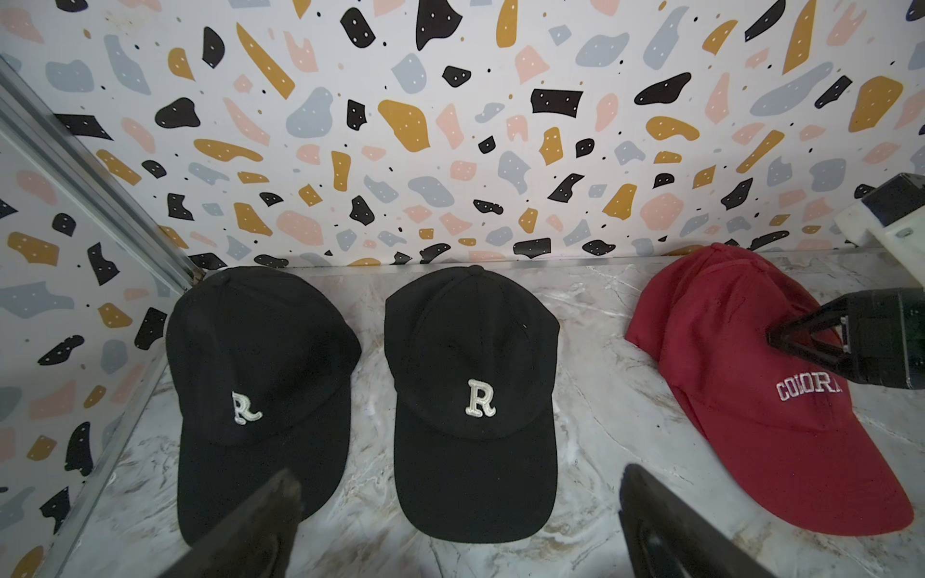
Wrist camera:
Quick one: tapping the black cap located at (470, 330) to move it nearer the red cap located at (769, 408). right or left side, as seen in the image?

left

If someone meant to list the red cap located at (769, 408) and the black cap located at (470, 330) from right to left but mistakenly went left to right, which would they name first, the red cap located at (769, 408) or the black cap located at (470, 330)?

the black cap

